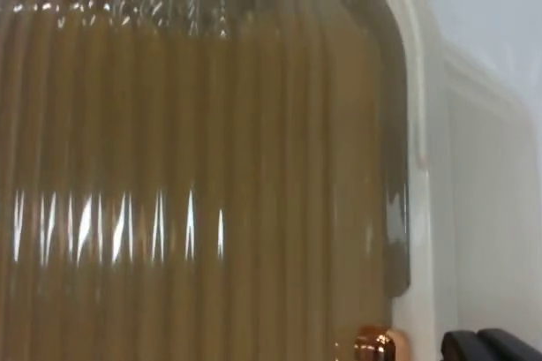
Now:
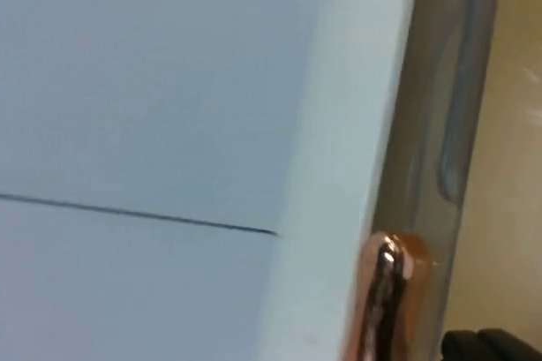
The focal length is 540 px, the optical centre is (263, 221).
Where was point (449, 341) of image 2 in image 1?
on the gripper
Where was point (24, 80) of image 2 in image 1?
out of view
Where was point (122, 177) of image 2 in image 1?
out of view
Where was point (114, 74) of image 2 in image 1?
out of view
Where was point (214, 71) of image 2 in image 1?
out of view
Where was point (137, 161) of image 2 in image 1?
out of view
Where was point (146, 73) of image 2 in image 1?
out of view
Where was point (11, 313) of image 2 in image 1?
out of view
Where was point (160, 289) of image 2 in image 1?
out of view
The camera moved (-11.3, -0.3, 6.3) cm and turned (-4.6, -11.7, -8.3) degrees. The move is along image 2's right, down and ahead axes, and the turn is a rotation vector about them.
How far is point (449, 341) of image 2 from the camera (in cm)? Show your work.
In image 1: it moves with the camera, so can't triangulate
Estimated depth ≈ 13.8 cm
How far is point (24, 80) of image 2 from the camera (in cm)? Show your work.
In image 1: out of view, so can't triangulate
Estimated depth ≈ 33.2 cm
